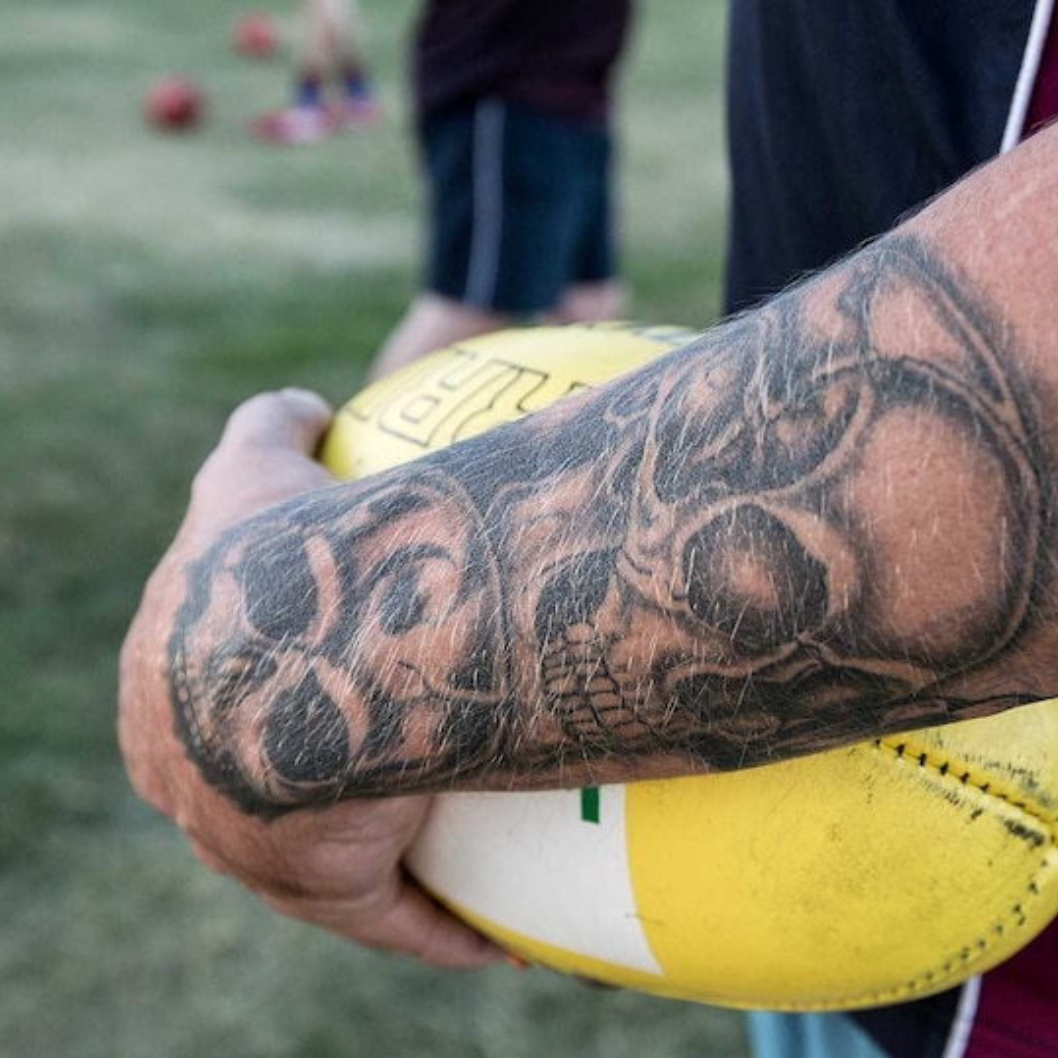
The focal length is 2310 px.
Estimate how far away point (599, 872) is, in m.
1.35
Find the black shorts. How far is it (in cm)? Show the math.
Pixel: (515, 207)
Edges: (497, 99), (534, 313)
Size in the image = √((534 − 497)² + (313 − 99)²) = 217 px
Actual size ≈ 34.5 cm
Depth = focal length × actual size / size in the image = 2310 × 34.5 / 217 = 367.3 cm
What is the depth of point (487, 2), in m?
3.48
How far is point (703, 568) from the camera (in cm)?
109.4
